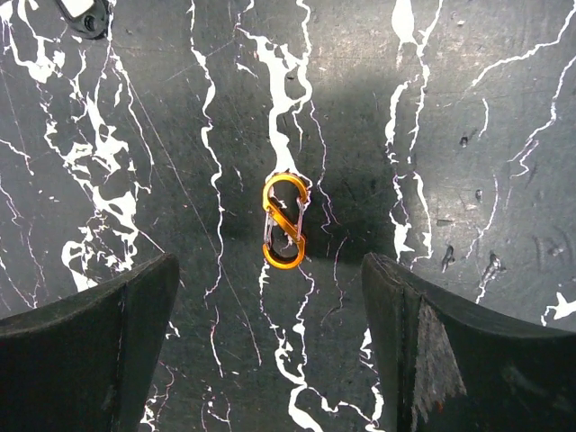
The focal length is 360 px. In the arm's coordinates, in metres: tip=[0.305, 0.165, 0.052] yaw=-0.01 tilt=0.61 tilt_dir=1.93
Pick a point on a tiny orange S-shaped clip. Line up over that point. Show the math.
Tiny orange S-shaped clip: at (274, 215)
Spot straight below the gripper: (287, 232)
Error right in the picture ~ -0.007 m
Error up in the picture ~ 0.009 m
Picture right, in the arm's axes = (cos(yaw), sin(yaw)) = (cos(-0.01), sin(-0.01)) = (1.000, -0.010)
Picture up, in the arm's axes = (-sin(yaw), cos(yaw)) = (0.010, 1.000)
Move = error right * picture right + error up * picture up = -0.007 * (1.000, -0.010) + 0.009 * (0.010, 1.000) = (-0.007, 0.009) m
Goal = tip + move = (0.305, 0.165) + (-0.007, 0.009) = (0.298, 0.174) m
Length of the move = sqrt((-0.007)**2 + 0.009**2) = 0.011 m
Already lined up (within 0.02 m)? 0.011 < 0.02, so yes
